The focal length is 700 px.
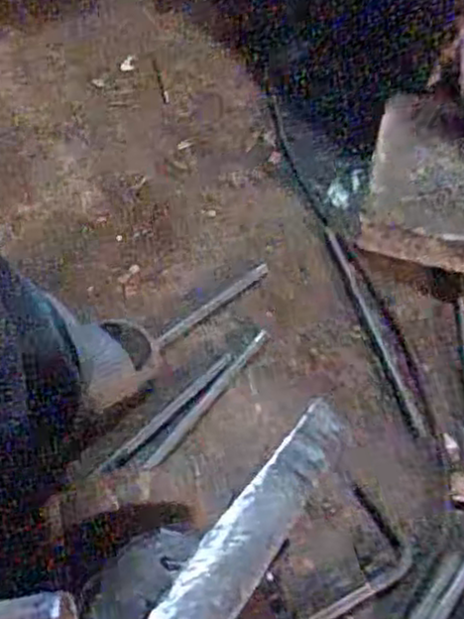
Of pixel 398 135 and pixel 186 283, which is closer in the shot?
pixel 186 283

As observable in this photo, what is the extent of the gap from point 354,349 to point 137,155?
490mm

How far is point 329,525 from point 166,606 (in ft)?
1.507

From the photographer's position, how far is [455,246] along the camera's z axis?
107.5 centimetres

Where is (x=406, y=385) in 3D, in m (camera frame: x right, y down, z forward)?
(0.238, 0.102, 1.029)

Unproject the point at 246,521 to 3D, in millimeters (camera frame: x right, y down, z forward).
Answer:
(8, 149, 519)

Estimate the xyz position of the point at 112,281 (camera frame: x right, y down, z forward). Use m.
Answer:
(-0.184, -0.044, 1.064)

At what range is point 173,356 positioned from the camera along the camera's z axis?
0.978 metres

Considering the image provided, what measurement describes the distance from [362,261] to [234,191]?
23.3 cm

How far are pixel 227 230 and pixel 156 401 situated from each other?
336mm

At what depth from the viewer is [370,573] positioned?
861 mm

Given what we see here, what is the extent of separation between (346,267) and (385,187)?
0.143m

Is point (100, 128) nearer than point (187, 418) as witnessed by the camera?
No

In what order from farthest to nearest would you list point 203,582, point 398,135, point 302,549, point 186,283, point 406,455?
1. point 398,135
2. point 186,283
3. point 406,455
4. point 302,549
5. point 203,582

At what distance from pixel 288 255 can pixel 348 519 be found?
0.399 m

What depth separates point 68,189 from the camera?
110.7 centimetres

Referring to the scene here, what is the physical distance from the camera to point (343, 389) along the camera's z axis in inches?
39.98

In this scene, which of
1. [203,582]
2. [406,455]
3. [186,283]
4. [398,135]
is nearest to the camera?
[203,582]

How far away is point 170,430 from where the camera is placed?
0.907 m

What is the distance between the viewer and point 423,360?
3.447ft

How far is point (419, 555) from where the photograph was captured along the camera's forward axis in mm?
882

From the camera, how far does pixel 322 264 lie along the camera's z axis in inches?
43.91

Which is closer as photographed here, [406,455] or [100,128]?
[406,455]
